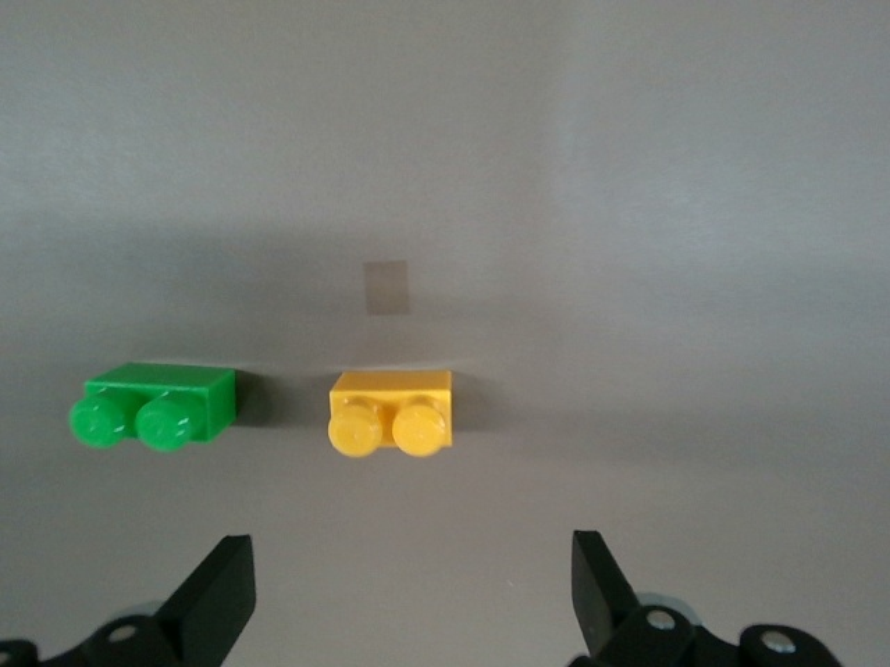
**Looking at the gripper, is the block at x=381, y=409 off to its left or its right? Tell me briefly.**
left

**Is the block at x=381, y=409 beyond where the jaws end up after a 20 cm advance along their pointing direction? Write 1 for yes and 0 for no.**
0

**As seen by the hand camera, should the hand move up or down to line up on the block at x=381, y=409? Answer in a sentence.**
Shift up, then it points at the block at x=381, y=409.

